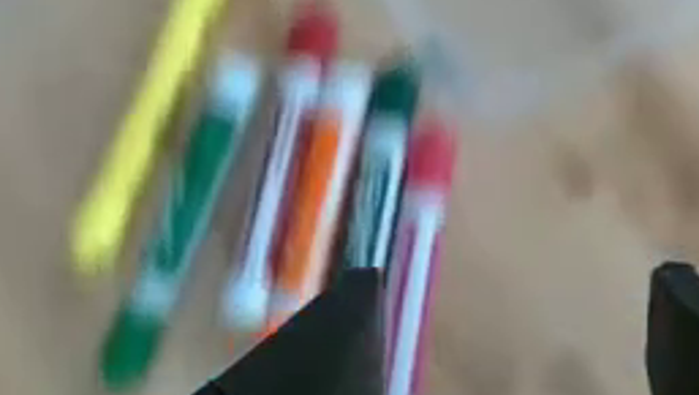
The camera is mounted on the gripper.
1. Depth estimate for the surface at (x=545, y=1), please. Answer in cm. Use a full sentence.
The distance between the camera and the surface at (x=545, y=1) comes out to 35.3 centimeters.
2. am i right that the surface at (x=91, y=28) is further from camera than the surface at (x=295, y=350)
Yep.
3. Compute the depth of the surface at (x=447, y=276) in camera coordinates. Answer in cm. Use a full sentence.
In this image, the depth of the surface at (x=447, y=276) is roughly 33.1 centimeters.
4. How much distance lies between the surface at (x=545, y=1) and the surface at (x=91, y=28), point to point (cm)? Use a full sentence.
Taking depth into account, the surface at (x=545, y=1) and the surface at (x=91, y=28) are 17.9 centimeters apart.
5. How far away from the viewer does the surface at (x=496, y=366) sit (cm)? Use a full sentence.
The distance from the camera to the surface at (x=496, y=366) is 32.4 centimeters.
6. is the surface at (x=504, y=123) further away than 20 centimeters from cam
Yep.
7. Straight-line distance, the surface at (x=447, y=276) to the surface at (x=504, y=123) (cm)? Use a full sentence.
Between the surface at (x=447, y=276) and the surface at (x=504, y=123), the distance is 6.4 centimeters.
8. Could you check if the surface at (x=63, y=93) is closer to the camera than 80 centimeters?
Yep.
